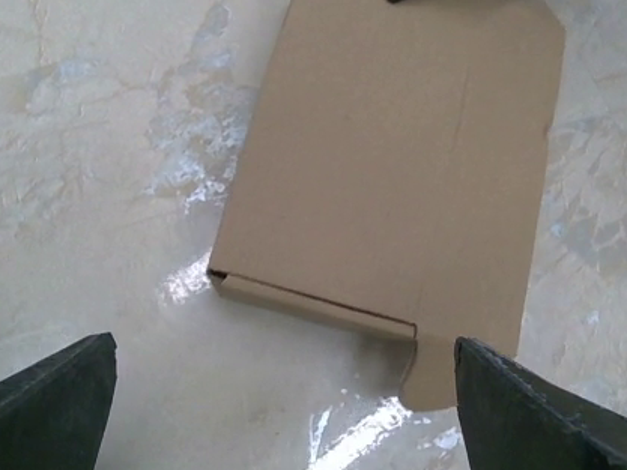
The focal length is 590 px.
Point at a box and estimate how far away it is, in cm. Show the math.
Pixel: (381, 216)
Endpoints: (249, 129), (537, 213)
Span in the image = √((537 - 249)² + (213 - 129)²) = 300 px
Real span ≈ 14.1 cm
Distance from the camera = focal length × real span / span in the image = 590 × 14.1 / 300 = 27.7 cm
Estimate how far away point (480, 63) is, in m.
0.287
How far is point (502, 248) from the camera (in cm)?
27.2
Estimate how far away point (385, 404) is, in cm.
30.1
